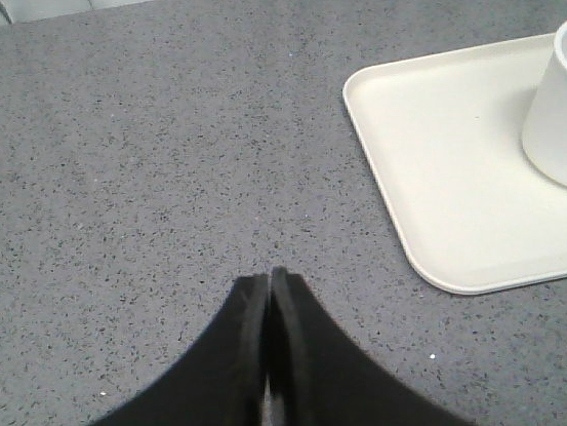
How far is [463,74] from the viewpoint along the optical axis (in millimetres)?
432

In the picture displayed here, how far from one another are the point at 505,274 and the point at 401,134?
13.3 centimetres

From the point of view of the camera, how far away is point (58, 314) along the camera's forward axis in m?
0.325

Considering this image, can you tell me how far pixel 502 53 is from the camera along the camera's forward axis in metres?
0.441

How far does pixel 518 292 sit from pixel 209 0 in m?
0.421

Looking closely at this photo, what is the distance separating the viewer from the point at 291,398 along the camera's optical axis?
77 millimetres

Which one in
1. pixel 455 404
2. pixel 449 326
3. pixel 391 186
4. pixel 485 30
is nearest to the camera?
pixel 455 404

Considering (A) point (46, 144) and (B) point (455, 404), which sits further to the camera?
(A) point (46, 144)

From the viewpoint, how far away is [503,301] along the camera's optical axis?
12.25 inches

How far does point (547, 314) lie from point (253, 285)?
0.257 metres

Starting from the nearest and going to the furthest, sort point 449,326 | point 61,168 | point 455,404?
point 455,404
point 449,326
point 61,168

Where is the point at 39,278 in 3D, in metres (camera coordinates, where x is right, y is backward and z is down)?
(-0.166, -0.341, 0.044)

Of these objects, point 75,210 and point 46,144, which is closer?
point 75,210

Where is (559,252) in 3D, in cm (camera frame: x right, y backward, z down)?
(17.4, -32.7, 2.4)

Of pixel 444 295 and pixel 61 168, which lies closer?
pixel 444 295

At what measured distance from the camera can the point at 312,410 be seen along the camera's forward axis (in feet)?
0.214

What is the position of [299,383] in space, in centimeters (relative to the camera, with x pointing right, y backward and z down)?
(0.2, -7.3, 2.4)

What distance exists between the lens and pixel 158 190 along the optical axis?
1.254 ft

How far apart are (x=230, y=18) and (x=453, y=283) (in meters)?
0.352

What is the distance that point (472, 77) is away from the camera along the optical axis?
0.429m

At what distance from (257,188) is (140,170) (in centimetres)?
9.7

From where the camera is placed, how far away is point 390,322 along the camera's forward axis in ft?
1.007

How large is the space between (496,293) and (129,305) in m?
0.229
